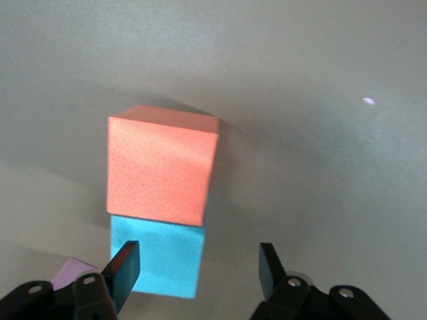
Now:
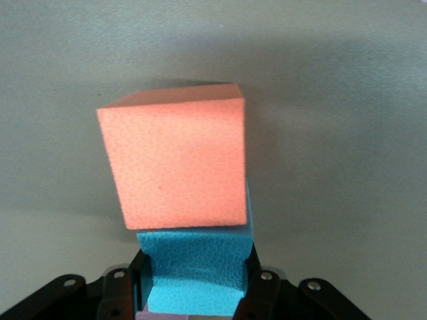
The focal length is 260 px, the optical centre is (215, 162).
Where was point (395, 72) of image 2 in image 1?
[339, 143]
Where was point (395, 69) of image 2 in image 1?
[339, 141]
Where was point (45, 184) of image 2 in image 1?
[35, 147]
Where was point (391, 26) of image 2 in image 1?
[343, 110]
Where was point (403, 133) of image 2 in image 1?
[335, 189]
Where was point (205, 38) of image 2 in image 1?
[210, 74]
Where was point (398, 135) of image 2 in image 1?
[331, 190]
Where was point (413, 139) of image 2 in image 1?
[341, 195]
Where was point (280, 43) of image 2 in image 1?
[264, 96]
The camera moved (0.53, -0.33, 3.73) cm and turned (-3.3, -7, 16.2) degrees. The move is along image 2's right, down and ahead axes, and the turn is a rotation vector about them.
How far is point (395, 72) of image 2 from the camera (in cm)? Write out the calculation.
Match in image 1: (339, 143)
Lens distortion: small
With the camera's turn undone = (339, 143) rotated by (3.3, 7, -16.2) degrees = (368, 85)
Shift in x = 368 - 395 = -27 px
Pixels from centre = 368 - 215 = 153 px
Depth = (focal length * move right - pixels from centre * move ahead) / shift = (260 * 0.53 - 153 * 3.73) / (-27) = (137.8 - 570.69) / (-27) = -432.89 / (-27) = 16.0 cm
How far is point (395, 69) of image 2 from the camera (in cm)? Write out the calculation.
Match in image 1: (339, 141)
Lens distortion: small
With the camera's turn undone = (339, 141) rotated by (3.3, 7, -16.2) degrees = (368, 83)
Shift in x = 368 - 395 = -27 px
Pixels from centre = 368 - 215 = 153 px
Depth = (focal length * move right - pixels from centre * move ahead) / shift = (260 * 0.53 - 153 * 3.73) / (-27) = (137.8 - 570.69) / (-27) = -432.89 / (-27) = 16.0 cm
